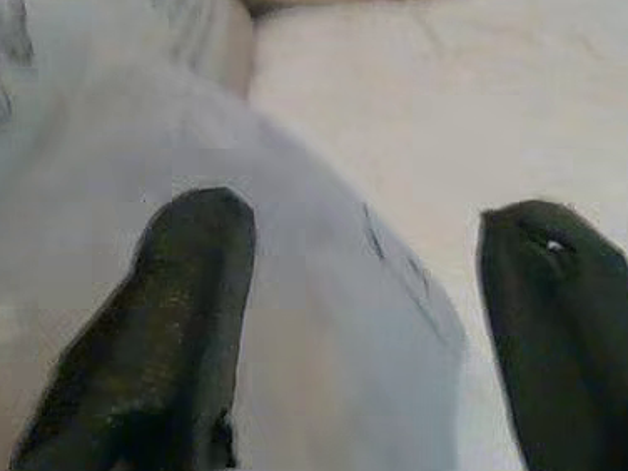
(1) Between point 59,388 and point 24,44, how much farther out is the latter? [cm]
Solution: 33.5 cm
(2) Depth estimate for point 430,396, please. [cm]
Solution: 29.5 cm
(3) Is point 324,211 nearer than 12 cm to the camera or not? Yes or no?
Solution: No
(4) Which one is farther, camera-wise: point 426,313 or point 593,32?
Solution: Point 593,32
(5) What's the distance between point 324,211 and point 593,32? [cm]
Solution: 69.3 cm
(6) If you measured straight from point 426,313 to point 59,388 with a ruler, what would you get? [cm]
Solution: 27.5 cm
(7) Please estimate how far point 24,44 lies from point 430,396. [cm]
Solution: 30.8 cm
(8) Along the viewing direction, how far away is point 346,386? [cm]
Solution: 23.5 cm
